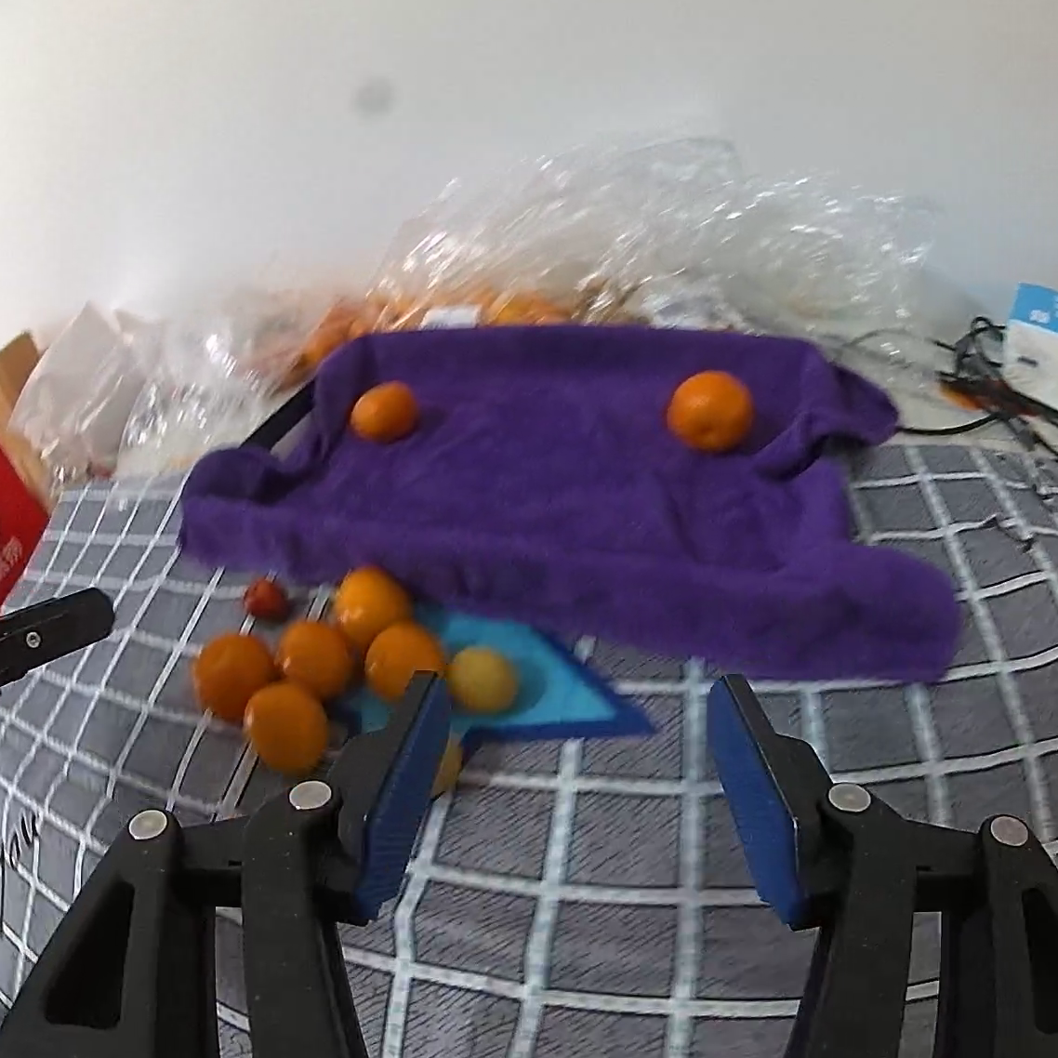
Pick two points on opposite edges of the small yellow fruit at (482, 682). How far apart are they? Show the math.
Actual size ≈ 2.4 cm
Opposite edges: (482, 646), (482, 713)
Size in the image = 713 − 646 = 67 px
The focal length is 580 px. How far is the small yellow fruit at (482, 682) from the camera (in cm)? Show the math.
Depth = focal length × actual size ÷ size in the image = 580 × 2.4 ÷ 67 = 20.8 cm
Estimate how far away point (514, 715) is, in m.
0.203
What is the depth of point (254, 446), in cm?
31.5
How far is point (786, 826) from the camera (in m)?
0.070
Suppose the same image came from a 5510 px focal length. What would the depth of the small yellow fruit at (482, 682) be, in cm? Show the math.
Depth = focal length × actual size ÷ size in the image = 5510 × 2.4 ÷ 67 = 197.4 cm
